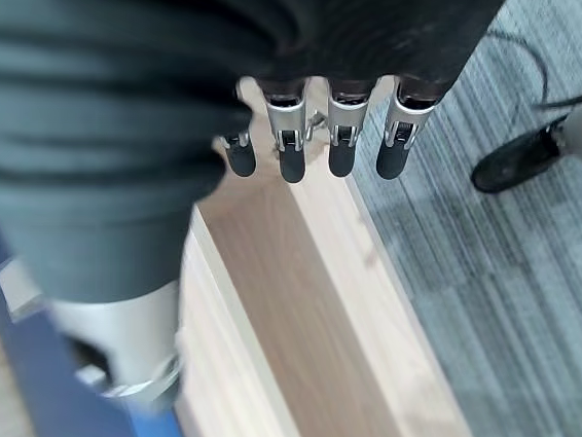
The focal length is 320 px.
1. Please compare pixel column 323, row 60 and pixel column 76, row 103 and say which is nearer to the camera.
The nearer to the camera, of pixel column 323, row 60 and pixel column 76, row 103, is pixel column 76, row 103.
2. Does pixel column 435, row 169 fall at a range of less than 40 centimeters from the camera?
no
3. Give the depth of pixel column 329, row 199 relative to the camera. (Unit: centimetres)
Measured from the camera, pixel column 329, row 199 is 63.8 centimeters away.
4. Find the depth of pixel column 522, row 355. (Unit: centimetres)
The depth of pixel column 522, row 355 is 57.2 centimeters.
5. Tell me the distance from the camera to pixel column 462, row 182. (Unit: centimetres)
The camera sees pixel column 462, row 182 at a depth of 60.1 centimeters.
6. If I'm looking through this camera, how far away is pixel column 411, row 217? (Unit: centimetres)
Pixel column 411, row 217 lies at roughly 63.9 centimeters from the camera.
7. Estimate the distance that separates pixel column 435, row 169 and pixel column 323, row 60. (Unit: centimetres)
The Euclidean distance from pixel column 435, row 169 to pixel column 323, row 60 measures 60.7 centimeters.
